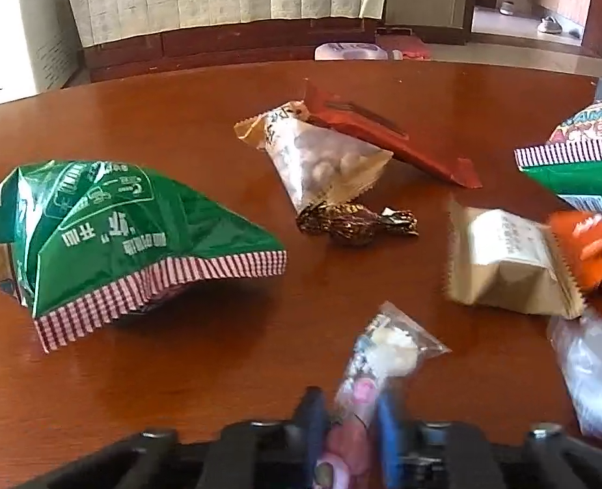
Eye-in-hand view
Between the pink candy packet @ (353, 405) and the brown tabletop @ (125, 399), the one closer to the camera is the pink candy packet.
Given the spot at (403, 26) and the spot at (13, 387), the farther one from the lens is the spot at (403, 26).
The camera is separated from the spot at (340, 167) by 259 millimetres.
Comparing the spot at (329, 219) and the spot at (21, 391), the more distant object is the spot at (329, 219).
The spot at (553, 318) sits 190 millimetres from the camera.
The spot at (215, 382) has a depth from the camera of 180 millimetres.
The distance from the pink candy packet @ (353, 405) to the brown tabletop @ (125, 399) is 90 millimetres.
